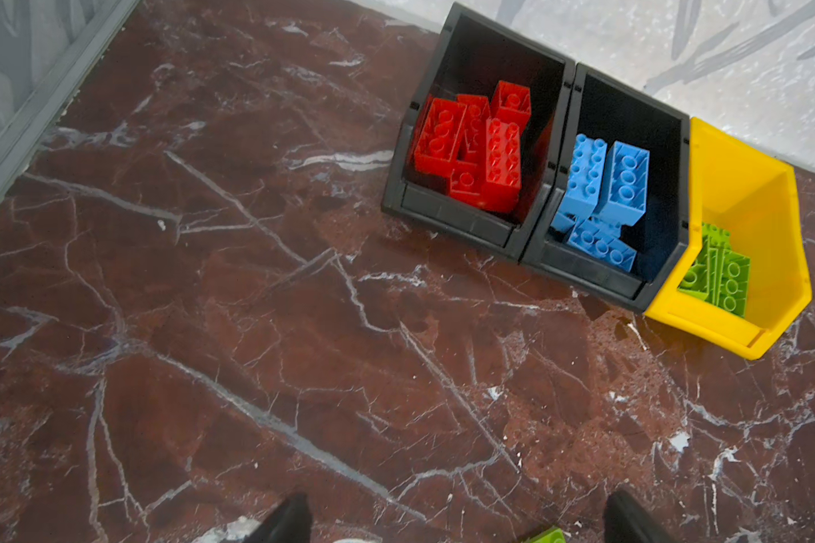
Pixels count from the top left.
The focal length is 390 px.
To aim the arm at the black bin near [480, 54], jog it 2 cm right and 12 cm up.
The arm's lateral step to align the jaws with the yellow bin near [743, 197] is 30 cm right.
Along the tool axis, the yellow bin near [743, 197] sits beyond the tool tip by 34 cm.
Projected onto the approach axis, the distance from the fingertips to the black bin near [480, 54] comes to 35 cm.
